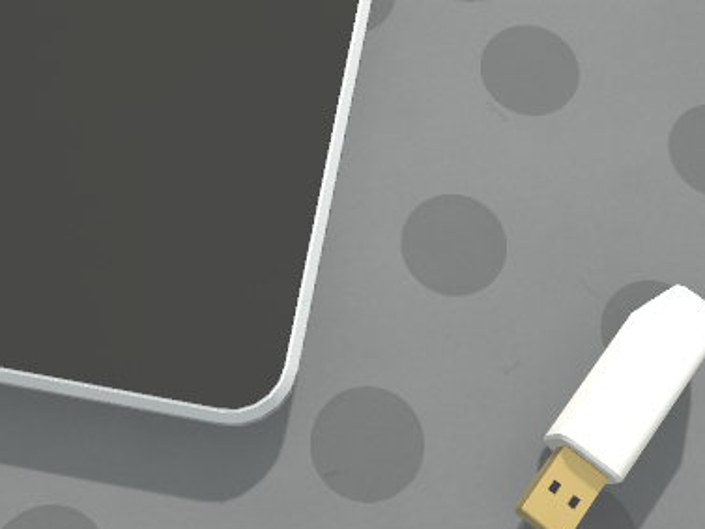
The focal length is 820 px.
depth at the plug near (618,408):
12.3 centimeters
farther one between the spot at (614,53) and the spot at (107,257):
the spot at (614,53)
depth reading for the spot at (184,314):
12.7 centimeters
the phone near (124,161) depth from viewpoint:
13.4 centimeters
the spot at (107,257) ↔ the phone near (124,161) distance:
1.6 centimeters
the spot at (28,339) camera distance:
12.5 centimeters
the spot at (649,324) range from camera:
12.7 centimeters
